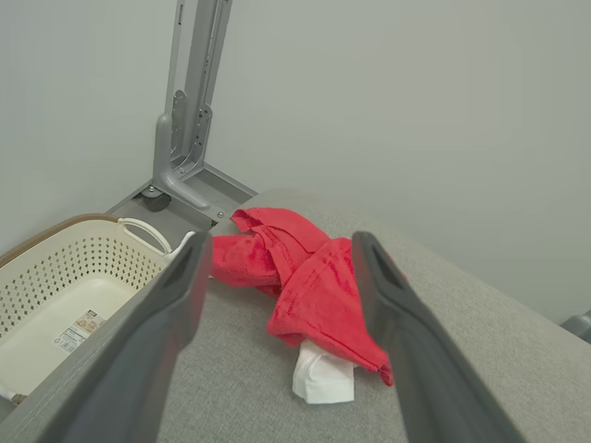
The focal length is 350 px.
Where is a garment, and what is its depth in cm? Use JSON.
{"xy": [283, 260], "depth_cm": 30.5}
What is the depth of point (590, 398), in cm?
36.2
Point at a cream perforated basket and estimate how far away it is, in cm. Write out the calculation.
Pixel: (58, 285)
Edge pixels: (13, 248), (84, 324)
Span in the image = √((84 - 13)² + (324 - 248)²) = 104 px
Real span ≈ 16.3 cm
Depth = focal length · real span / span in the image = 350 · 16.3 / 104 = 54.9 cm
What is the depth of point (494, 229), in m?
0.701
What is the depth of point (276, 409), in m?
0.267
